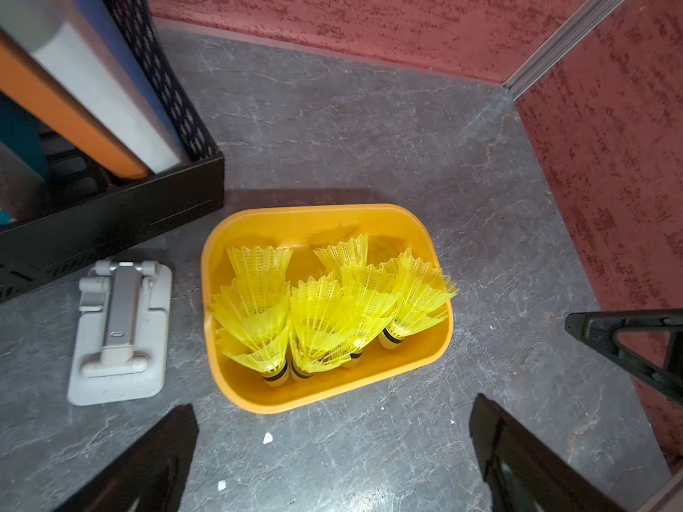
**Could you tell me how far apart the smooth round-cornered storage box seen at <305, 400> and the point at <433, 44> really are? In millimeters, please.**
approx 603 millimeters

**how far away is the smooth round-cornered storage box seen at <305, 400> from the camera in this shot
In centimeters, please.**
Its depth is about 23.4 centimeters.

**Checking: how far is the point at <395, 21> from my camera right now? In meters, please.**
Depth: 0.481 meters.

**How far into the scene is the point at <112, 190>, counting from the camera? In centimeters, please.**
20.3 centimeters.

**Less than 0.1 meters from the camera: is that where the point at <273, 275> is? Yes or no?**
No

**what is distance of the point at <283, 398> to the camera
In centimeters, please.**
I'd estimate 23.9 centimeters.

